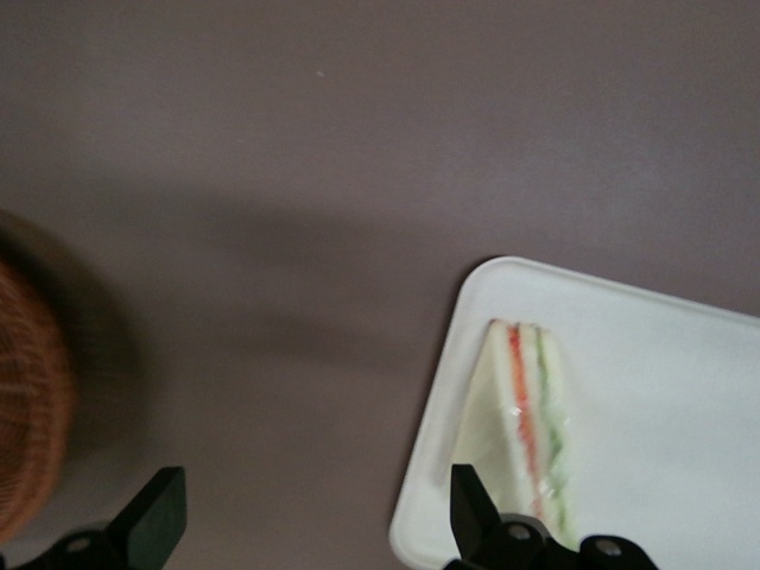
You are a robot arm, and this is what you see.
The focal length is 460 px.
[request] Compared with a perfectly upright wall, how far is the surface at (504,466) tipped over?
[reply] 69 degrees.
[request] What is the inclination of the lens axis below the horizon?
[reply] 79 degrees.
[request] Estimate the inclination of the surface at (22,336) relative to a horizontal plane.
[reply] 28 degrees.
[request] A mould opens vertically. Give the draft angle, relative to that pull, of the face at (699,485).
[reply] 90 degrees.
